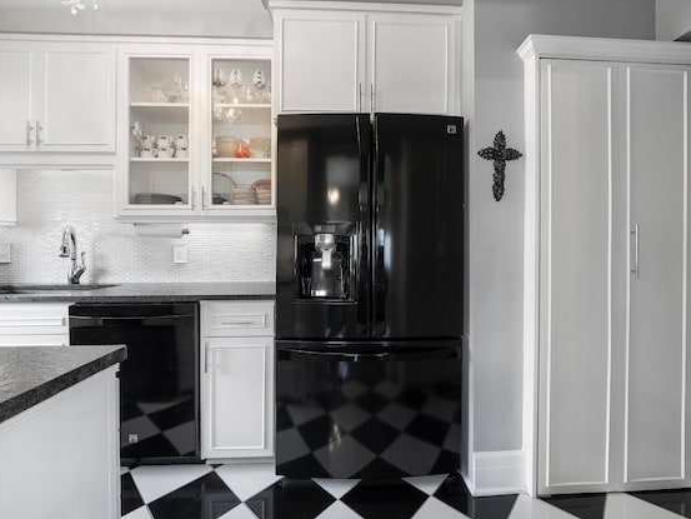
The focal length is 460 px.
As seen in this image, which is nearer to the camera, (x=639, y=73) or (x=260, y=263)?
(x=639, y=73)

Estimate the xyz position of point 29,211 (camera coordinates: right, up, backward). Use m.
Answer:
(-1.95, 0.29, -2.88)

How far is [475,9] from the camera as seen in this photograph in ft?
7.12

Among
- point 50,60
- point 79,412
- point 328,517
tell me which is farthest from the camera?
point 50,60

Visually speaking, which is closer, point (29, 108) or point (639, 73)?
point (639, 73)

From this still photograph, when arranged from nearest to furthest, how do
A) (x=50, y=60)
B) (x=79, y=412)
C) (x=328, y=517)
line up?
1. (x=79, y=412)
2. (x=328, y=517)
3. (x=50, y=60)

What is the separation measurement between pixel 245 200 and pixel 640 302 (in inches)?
82.2

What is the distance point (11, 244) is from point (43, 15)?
135 cm

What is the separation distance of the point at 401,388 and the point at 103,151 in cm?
206

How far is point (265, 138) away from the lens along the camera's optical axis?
8.64 feet

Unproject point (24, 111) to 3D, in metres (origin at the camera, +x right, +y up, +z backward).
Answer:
(-1.77, 0.81, -2.58)

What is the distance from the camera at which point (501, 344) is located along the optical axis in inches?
85.8

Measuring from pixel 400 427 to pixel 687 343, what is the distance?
1.42 meters

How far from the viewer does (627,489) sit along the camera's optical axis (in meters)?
2.11

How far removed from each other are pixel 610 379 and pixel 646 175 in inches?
38.0

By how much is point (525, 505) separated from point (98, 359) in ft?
6.29

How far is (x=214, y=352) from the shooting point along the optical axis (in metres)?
2.34

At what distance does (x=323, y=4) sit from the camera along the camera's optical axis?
2295 millimetres

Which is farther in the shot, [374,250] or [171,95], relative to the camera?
[171,95]

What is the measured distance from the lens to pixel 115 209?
2575mm

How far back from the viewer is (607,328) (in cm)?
208

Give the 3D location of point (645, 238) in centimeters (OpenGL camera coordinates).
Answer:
(140, 10, -208)

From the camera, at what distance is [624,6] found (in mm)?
2228
